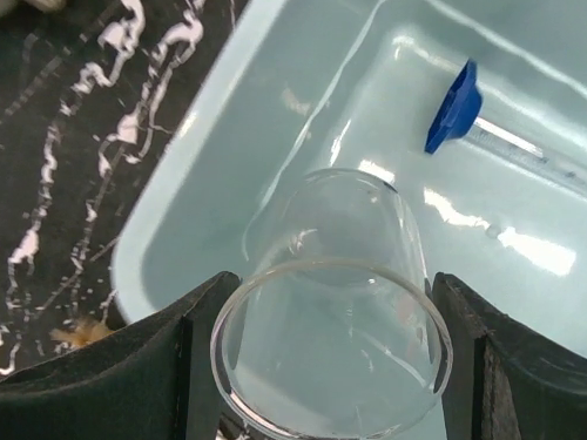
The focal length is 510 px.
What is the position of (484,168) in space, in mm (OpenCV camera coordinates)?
(119, -32, 304)

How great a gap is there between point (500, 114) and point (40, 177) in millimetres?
306

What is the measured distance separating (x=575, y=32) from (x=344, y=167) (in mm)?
153

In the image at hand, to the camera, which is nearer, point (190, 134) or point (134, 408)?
point (134, 408)

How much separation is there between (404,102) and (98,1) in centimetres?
21.2

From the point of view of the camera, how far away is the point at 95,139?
0.36 metres

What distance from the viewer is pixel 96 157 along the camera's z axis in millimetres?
360

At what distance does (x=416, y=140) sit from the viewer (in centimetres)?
31.1

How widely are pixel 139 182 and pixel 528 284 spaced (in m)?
0.26

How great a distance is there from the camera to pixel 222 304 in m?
0.13

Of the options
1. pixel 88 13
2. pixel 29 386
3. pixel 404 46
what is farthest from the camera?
pixel 88 13

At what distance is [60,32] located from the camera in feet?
1.18

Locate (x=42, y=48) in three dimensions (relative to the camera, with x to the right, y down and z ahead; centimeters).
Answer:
(-16.5, -11.4, 36.2)

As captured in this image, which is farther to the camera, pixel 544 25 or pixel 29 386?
pixel 544 25

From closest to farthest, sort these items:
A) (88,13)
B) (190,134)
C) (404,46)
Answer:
1. (190,134)
2. (404,46)
3. (88,13)

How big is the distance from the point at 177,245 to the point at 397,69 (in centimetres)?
17.7

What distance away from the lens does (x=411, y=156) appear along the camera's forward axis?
313 millimetres

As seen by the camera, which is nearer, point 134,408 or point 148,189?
point 134,408

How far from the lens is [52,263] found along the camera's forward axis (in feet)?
1.22

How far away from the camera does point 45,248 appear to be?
1.217 ft

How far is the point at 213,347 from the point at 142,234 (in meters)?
0.09

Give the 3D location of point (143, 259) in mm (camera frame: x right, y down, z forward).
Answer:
(-56, 15, 201)

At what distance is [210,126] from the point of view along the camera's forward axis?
19.4cm
